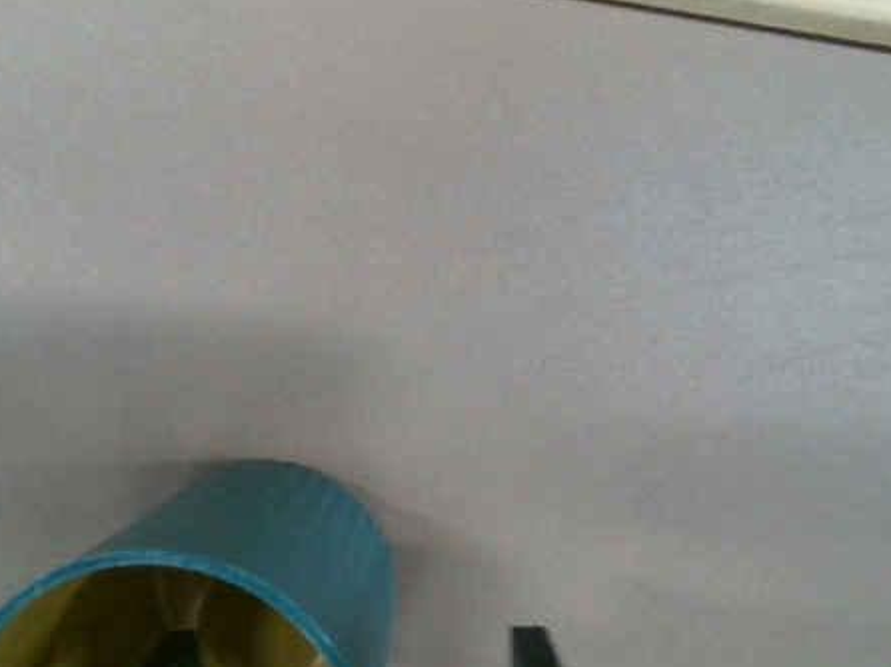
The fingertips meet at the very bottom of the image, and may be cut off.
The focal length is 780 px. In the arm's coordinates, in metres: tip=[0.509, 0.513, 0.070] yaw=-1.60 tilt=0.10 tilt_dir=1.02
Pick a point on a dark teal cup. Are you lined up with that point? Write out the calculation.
Dark teal cup: at (262, 596)
Going straight down, the gripper lands at: (358, 652)
Error right in the picture: about -0.013 m
Error up in the picture: about 0.023 m
Picture right, in the arm's axes = (cos(yaw), sin(yaw)) = (cos(-1.60), sin(-1.60)) = (-0.029, -1.000)
Picture up, in the arm's axes = (-sin(yaw), cos(yaw)) = (1.000, -0.029)
Move = error right * picture right + error up * picture up = -0.013 * (-0.029, -1.000) + 0.023 * (1.000, -0.029) = (0.023, 0.012) m
Goal = tip + move = (0.509, 0.513) + (0.023, 0.012) = (0.532, 0.525) m
Length of the move = sqrt(0.023^2 + 0.012^2) = 0.026 m
Lined up (within 0.02 m)? 0.026 >= 0.02, so no
